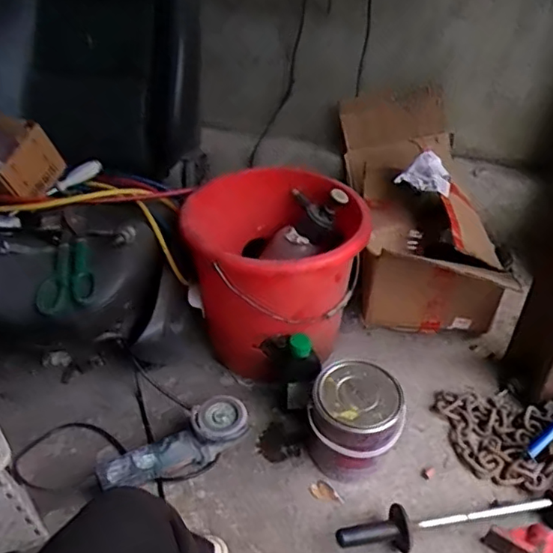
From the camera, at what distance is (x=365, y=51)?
1479 mm

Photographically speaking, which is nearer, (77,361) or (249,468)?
(249,468)

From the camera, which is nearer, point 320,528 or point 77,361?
point 320,528

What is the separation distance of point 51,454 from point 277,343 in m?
0.499

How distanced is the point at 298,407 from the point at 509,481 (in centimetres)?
43.0

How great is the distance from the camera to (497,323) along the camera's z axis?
5.004 feet

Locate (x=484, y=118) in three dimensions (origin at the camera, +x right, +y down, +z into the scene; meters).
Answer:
(0.574, -0.436, 1.626)

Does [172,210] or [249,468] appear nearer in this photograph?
[249,468]

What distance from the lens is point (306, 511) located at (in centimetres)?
107.0

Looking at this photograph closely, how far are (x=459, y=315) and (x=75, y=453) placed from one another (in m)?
0.914

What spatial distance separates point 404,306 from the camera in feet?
4.637

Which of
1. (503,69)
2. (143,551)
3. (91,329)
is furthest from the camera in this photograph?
(503,69)

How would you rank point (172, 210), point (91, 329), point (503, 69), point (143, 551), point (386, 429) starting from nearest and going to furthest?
point (143, 551)
point (386, 429)
point (91, 329)
point (172, 210)
point (503, 69)

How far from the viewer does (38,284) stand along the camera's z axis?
3.802ft

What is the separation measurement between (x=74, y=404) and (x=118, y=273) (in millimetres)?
354

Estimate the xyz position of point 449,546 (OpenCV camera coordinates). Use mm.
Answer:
(301, 468, 1020)

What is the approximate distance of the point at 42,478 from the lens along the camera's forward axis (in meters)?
1.121

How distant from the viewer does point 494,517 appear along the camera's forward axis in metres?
1.053

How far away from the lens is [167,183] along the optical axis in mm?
1497

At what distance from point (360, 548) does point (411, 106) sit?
44.40 inches

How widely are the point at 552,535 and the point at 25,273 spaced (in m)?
1.066

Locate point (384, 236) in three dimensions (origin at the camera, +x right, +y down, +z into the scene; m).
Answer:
(0.245, -0.091, 1.343)

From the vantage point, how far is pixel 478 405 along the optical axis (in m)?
1.269
